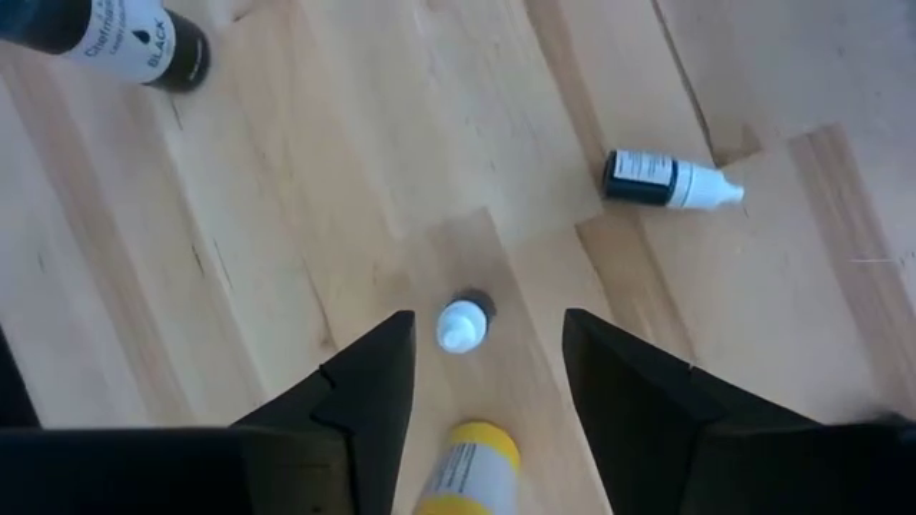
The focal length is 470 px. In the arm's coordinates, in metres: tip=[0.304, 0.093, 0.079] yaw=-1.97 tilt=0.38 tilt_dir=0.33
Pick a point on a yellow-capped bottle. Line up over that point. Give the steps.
Yellow-capped bottle: at (465, 472)
Going straight down, the gripper lands at: (536, 285)
Gap right in the image ≈ -0.020 m
Gap up in the image ≈ -0.061 m
Image right, in the arm's axes = (cos(yaw), sin(yaw)) = (cos(-1.97), sin(-1.97)) = (-0.389, -0.921)
Image up, in the arm's axes = (-sin(yaw), cos(yaw)) = (0.921, -0.389)
Move = gap right × image right + gap up × image up = -0.020 × (-0.389, -0.921) + (-0.061) × (0.921, -0.389) = (-0.048, 0.042) m
New position = tip + move = (0.304, 0.093) + (-0.048, 0.042) = (0.256, 0.135) m
Distance to move = √((-0.048)² + 0.042²) = 0.064 m
Lined up before the move (within 0.02 m)? 0.064 ≥ 0.02, so no
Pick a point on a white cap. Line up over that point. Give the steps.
White cap: at (461, 328)
Going straight down, the gripper lands at: (536, 285)
Gap right in the image ≈ -0.021 m
Gap up in the image ≈ -0.010 m
Image right, in the arm's axes = (cos(yaw), sin(yaw)) = (cos(-1.97), sin(-1.97)) = (-0.389, -0.921)
Image up, in the arm's axes = (-sin(yaw), cos(yaw)) = (0.921, -0.389)
Move = gap right × image right + gap up × image up = -0.021 × (-0.389, -0.921) + (-0.010) × (0.921, -0.389) = (-0.001, 0.023) m
New position = tip + move = (0.304, 0.093) + (-0.001, 0.023) = (0.303, 0.116) m
Distance to move = √((-0.001)² + 0.023²) = 0.023 m
Lined up before the move (within 0.02 m)? 0.023 ≥ 0.02, so no
